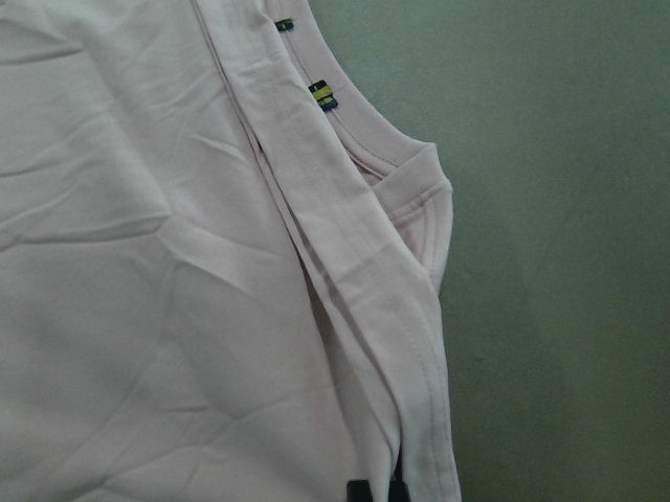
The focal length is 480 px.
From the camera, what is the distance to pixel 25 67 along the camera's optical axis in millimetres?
243

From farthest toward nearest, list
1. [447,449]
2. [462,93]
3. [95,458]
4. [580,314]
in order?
[462,93], [580,314], [95,458], [447,449]

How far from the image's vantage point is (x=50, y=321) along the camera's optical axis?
198 millimetres

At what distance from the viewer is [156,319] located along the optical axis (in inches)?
7.63

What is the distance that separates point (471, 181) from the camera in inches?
8.77

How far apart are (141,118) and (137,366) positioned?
11.4cm

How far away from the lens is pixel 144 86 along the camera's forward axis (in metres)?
0.23

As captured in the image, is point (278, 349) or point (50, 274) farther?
point (50, 274)

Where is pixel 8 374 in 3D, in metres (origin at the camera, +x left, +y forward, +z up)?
(0.130, 0.192, -0.050)

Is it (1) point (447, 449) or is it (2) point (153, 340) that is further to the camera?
(2) point (153, 340)

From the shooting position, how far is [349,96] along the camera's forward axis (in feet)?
0.71

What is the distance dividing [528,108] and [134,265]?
0.640 ft

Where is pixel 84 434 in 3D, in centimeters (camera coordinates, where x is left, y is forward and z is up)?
(9.6, 18.3, -7.0)

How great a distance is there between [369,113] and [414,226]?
0.06 metres

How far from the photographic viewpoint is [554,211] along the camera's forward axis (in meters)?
0.22

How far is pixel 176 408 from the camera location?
18.4cm

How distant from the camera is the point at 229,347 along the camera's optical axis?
0.18 m

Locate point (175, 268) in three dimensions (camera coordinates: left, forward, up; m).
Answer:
(0.065, 0.196, -0.008)

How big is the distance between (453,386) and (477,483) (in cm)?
3.6

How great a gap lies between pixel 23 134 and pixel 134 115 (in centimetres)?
5.4

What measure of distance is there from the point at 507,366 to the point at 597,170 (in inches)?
4.00

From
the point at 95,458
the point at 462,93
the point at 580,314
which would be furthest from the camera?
the point at 462,93

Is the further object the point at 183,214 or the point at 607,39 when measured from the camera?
the point at 607,39
